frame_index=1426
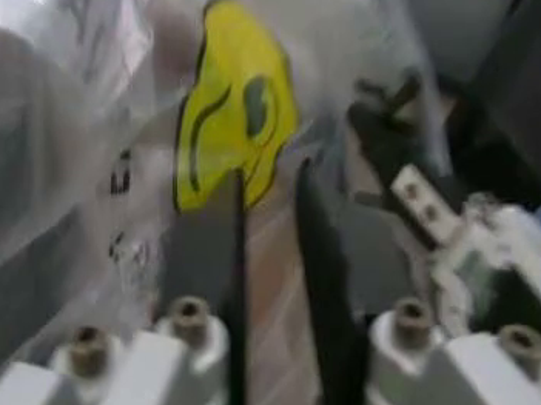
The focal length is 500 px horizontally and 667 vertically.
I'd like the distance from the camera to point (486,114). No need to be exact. 0.68 m
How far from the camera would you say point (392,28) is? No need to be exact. 0.21 m
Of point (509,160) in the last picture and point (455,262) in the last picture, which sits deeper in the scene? point (509,160) in the last picture
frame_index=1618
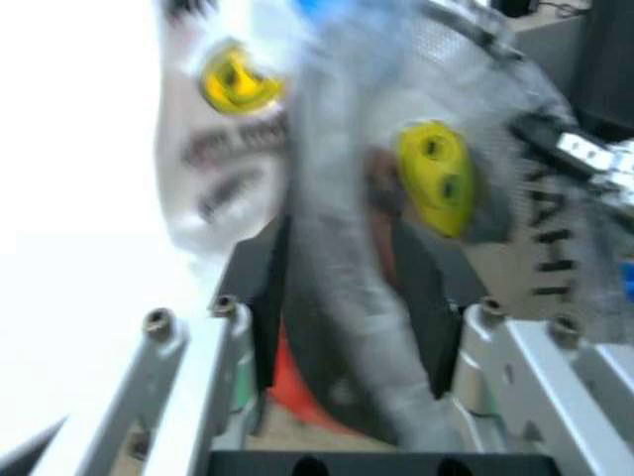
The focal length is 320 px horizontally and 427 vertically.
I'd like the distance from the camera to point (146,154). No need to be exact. 0.41 m
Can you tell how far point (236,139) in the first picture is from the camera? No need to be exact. 0.20 m
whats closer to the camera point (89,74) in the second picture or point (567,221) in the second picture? point (567,221) in the second picture
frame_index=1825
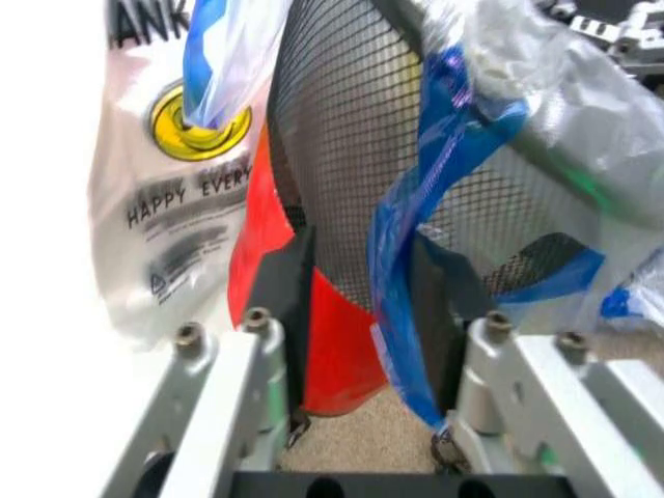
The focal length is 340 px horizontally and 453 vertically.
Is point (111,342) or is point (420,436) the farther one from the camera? point (420,436)
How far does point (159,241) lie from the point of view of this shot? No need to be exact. 0.38 m
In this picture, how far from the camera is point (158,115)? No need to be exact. 0.35 m
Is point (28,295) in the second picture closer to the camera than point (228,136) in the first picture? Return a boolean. false
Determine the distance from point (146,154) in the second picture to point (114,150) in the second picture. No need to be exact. 0.03 m
